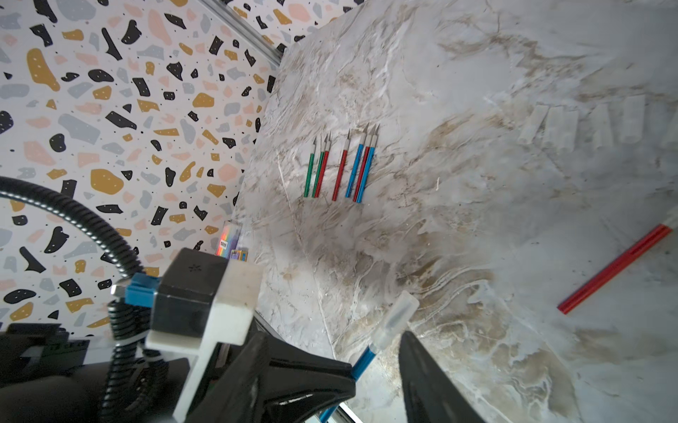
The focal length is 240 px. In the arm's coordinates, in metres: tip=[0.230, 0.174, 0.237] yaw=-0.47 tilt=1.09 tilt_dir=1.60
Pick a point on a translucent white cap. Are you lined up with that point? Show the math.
Translucent white cap: pixel (394, 322)
Going straight down, the gripper lands at: (481, 334)
Gap right in the image ≈ -0.012 m
Gap up in the image ≈ 0.008 m
Image right, in the arm's axes = (cos(yaw), sin(yaw)) = (cos(-0.47), sin(-0.47)) = (0.892, -0.453)
Image up, in the arm's axes = (-sin(yaw), cos(yaw)) = (0.453, 0.892)
Move = gap right × image right + gap up × image up = -0.012 × (0.892, -0.453) + 0.008 × (0.453, 0.892) = (-0.007, 0.013) m
Target = tip + move = (0.230, 0.174) + (-0.007, 0.013) = (0.223, 0.187) m
Distance to move = √((-0.007)² + 0.013²) = 0.015 m
Lined up (within 0.02 m)? 0.015 < 0.02, so yes
